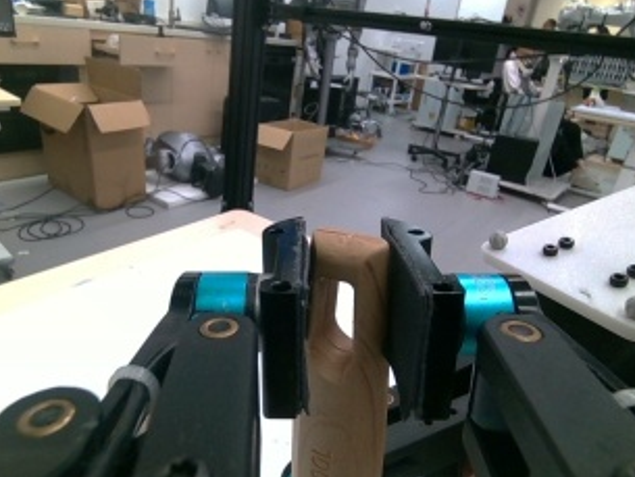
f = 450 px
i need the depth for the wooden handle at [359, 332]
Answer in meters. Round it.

About 0.1 m

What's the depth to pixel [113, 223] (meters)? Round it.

About 2.0 m

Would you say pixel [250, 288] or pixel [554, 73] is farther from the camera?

Pixel [554, 73]

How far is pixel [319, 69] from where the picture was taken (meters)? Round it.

About 3.5 m

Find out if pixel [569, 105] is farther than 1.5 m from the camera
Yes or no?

Yes

